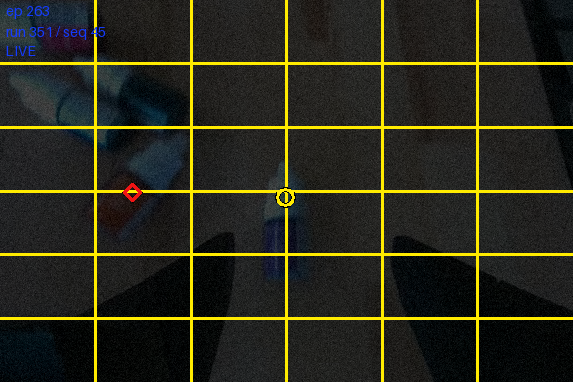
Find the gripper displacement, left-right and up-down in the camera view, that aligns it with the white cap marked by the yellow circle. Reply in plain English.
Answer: 1.2 cm left and 0.5 cm up to line up with the white cap marked by the yellow circle.
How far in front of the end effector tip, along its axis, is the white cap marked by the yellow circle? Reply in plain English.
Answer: About 3.6 cm, forward only.
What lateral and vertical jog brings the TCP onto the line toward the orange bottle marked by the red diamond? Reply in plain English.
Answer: I'd say 6.9 cm left and 1.1 cm up.
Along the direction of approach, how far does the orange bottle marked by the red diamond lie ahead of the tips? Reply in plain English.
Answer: Estimated 2.5 cm.
